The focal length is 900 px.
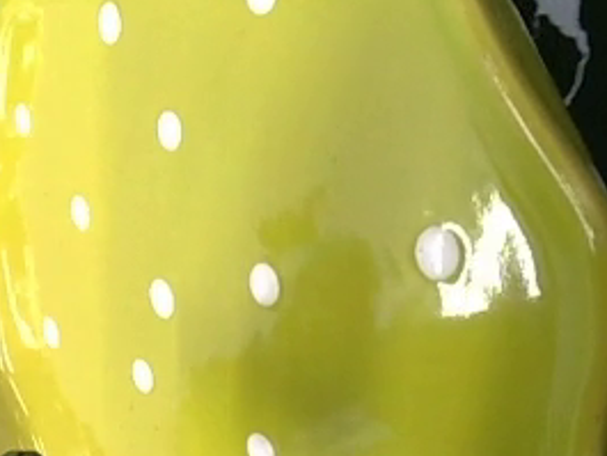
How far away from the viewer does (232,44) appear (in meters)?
0.156

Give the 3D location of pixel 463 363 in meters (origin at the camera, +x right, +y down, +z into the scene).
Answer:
(0.024, 0.020, 0.133)

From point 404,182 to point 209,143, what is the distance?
4.2 centimetres

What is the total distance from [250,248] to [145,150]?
0.103 ft

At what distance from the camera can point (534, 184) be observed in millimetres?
117

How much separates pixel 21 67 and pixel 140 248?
1.96 inches

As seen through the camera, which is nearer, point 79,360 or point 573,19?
point 573,19

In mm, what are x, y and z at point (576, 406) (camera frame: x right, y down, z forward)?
(35, 23, 113)

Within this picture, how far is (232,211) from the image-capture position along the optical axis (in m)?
0.162

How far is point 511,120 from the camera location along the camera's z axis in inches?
4.61

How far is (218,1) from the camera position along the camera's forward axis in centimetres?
15.7

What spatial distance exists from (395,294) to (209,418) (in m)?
0.054

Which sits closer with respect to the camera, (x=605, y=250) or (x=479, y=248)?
(x=605, y=250)

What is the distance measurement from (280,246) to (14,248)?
0.272ft

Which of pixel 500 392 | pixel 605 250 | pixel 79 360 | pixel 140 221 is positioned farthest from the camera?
pixel 79 360

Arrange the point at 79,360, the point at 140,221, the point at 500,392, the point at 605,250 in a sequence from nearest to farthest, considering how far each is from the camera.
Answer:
1. the point at 605,250
2. the point at 500,392
3. the point at 140,221
4. the point at 79,360

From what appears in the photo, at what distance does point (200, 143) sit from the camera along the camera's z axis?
6.49 inches

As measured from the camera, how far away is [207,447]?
6.91 inches

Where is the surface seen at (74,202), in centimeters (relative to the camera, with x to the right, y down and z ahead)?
(-4.8, -0.5, 19.2)

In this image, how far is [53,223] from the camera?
19.8 cm

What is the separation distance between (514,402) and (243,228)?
5.9 cm

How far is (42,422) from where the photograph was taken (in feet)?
0.695

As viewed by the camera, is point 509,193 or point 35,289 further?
point 35,289
